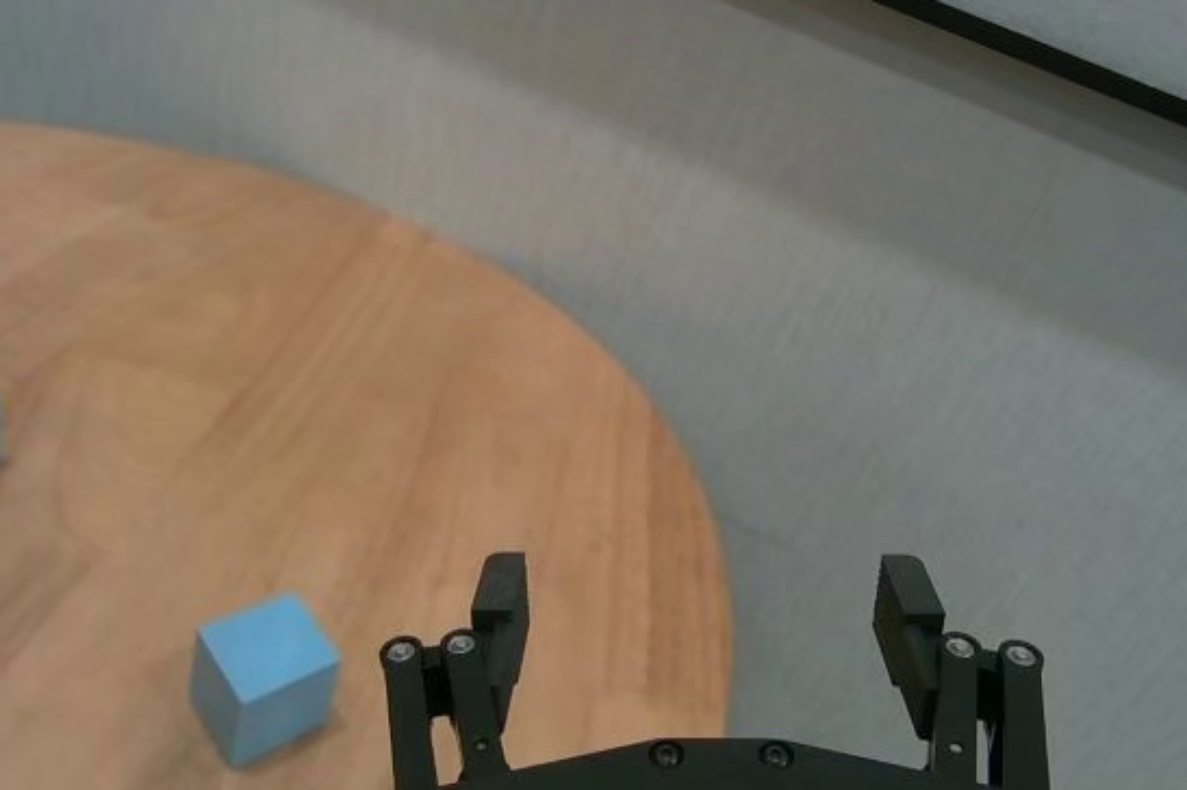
In reality, the blue block at <263, 682> is 43 millimeters wide.
The range from the camera to the blue block at <263, 682> is 237 millimeters.
